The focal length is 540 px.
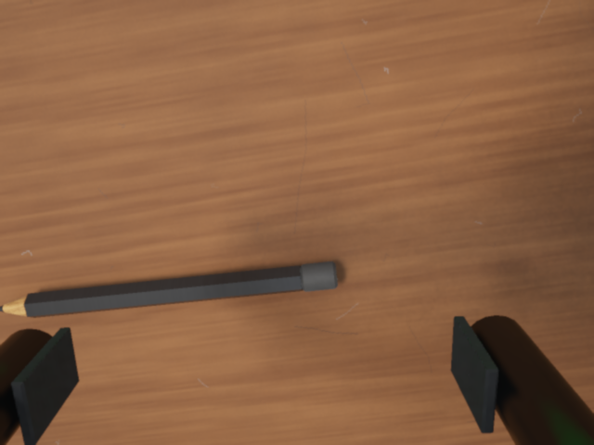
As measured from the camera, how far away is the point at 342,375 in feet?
0.716

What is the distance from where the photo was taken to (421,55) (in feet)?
0.606

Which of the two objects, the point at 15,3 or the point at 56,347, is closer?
the point at 56,347

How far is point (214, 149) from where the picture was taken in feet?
0.643

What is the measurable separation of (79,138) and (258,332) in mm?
100

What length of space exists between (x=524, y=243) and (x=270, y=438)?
0.427 ft

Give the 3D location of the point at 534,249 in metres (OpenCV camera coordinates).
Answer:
(0.089, 0.010, 0.202)

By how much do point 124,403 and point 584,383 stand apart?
187 millimetres

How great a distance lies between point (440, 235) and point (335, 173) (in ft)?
0.150

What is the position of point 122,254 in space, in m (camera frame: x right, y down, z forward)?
(-0.067, 0.012, 0.208)

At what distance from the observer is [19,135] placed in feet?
0.647

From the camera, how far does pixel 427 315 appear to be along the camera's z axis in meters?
0.210

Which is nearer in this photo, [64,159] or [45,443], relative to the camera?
[64,159]

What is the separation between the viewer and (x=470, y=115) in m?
0.190

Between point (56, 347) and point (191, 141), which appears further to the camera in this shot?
point (191, 141)

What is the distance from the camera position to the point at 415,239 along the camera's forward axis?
0.202 m

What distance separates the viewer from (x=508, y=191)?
196 millimetres
